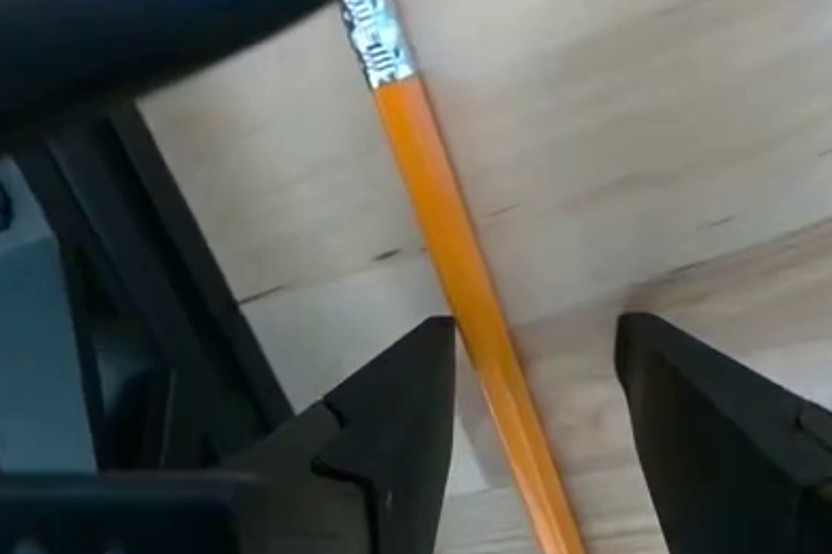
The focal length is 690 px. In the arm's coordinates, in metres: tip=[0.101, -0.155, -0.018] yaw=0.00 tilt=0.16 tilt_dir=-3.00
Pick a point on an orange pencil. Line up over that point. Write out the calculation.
Orange pencil: pixel (445, 244)
Going straight down, the gripper lands at: (546, 347)
Gap right in the image ~ -0.015 m
Gap up in the image ~ 0.018 m
Image right, in the arm's axes = (cos(yaw), sin(yaw)) = (cos(0.00), sin(0.00)) = (1.000, 0.000)
Image up, in the arm's axes = (-sin(yaw), cos(yaw)) = (0.000, 1.000)
Move = gap right * image right + gap up * image up = -0.015 * (1.000, 0.000) + 0.018 * (0.000, 1.000) = (-0.015, 0.018) m
Goal = tip + move = (0.101, -0.155) + (-0.015, 0.018) = (0.086, -0.137) m
Distance to move = sqrt((-0.015)**2 + 0.018**2) = 0.023 m
Lined up already (within 0.02 m)? 0.023 >= 0.02, so no
